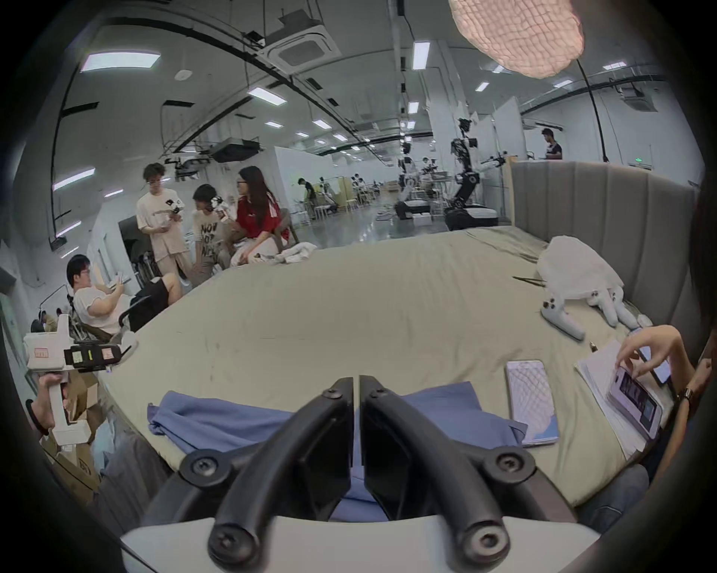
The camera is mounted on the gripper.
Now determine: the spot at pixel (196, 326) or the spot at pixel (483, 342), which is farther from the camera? The spot at pixel (196, 326), it's more distant.
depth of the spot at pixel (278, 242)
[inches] I'd estimate 62.1 inches.
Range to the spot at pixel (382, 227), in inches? The depth is 153.9 inches.
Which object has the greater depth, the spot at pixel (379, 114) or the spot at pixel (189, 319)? Probably the spot at pixel (379, 114).
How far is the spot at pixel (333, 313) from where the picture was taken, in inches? I'd say 21.6 inches.
